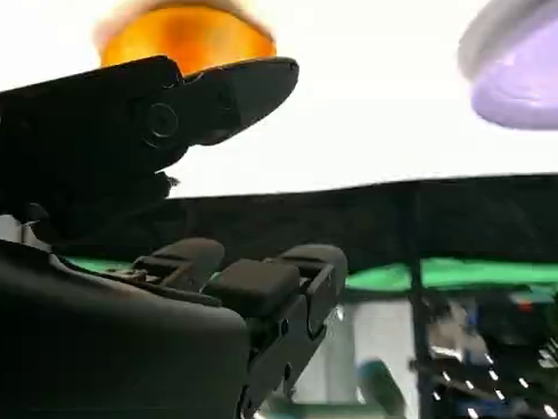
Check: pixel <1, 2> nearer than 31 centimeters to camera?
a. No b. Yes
b
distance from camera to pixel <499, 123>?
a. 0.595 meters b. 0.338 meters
b
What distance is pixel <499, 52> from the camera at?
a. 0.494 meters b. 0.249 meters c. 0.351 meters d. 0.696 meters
b
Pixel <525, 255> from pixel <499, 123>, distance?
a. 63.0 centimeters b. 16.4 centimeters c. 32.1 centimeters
a
